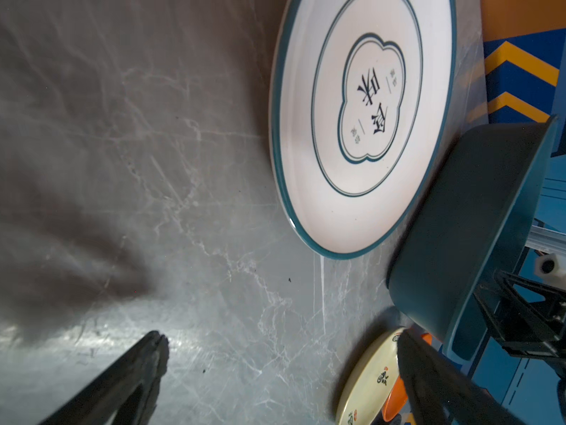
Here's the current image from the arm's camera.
Say which is more distant from the camera: point (481, 101) or point (156, 351). Tell me briefly.
Point (481, 101).

Determine whether point (45, 253) is positioned at a distance of less than 3.4 cm from the camera. (Y/N)
N

i need the depth for point (99, 279)
I need it in centimetres. Tell me briefly.
Looks like 9.3 cm.

i need the depth for point (64, 306)
I need it in centimetres. Answer in a sentence.
It's about 8.8 cm away.

Can you tell how far point (192, 99) is from the camera, in centimetres? Tell me briefly.
Somewhere near 9.4 cm.

Range to point (60, 284), in centimetres? Tell me briefly.
About 8.5 cm from the camera.

